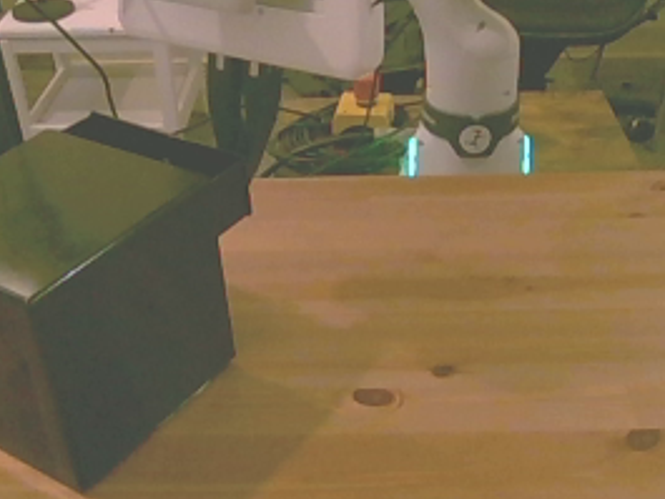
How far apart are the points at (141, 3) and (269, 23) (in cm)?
10.7
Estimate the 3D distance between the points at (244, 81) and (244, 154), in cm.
5.2
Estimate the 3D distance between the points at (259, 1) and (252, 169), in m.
0.124
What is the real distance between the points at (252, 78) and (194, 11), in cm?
6.0
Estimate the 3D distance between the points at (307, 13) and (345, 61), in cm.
3.9
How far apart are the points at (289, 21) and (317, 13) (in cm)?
2.2
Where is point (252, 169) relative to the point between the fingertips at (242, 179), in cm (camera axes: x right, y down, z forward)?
0.8, -0.6, -1.2
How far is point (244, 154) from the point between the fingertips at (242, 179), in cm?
2.8
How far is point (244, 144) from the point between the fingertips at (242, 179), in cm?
3.4
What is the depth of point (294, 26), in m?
0.637
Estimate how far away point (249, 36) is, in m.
0.657
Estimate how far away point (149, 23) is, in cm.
69.6
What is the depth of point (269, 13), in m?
0.644
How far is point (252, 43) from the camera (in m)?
0.658
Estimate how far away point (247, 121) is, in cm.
69.0
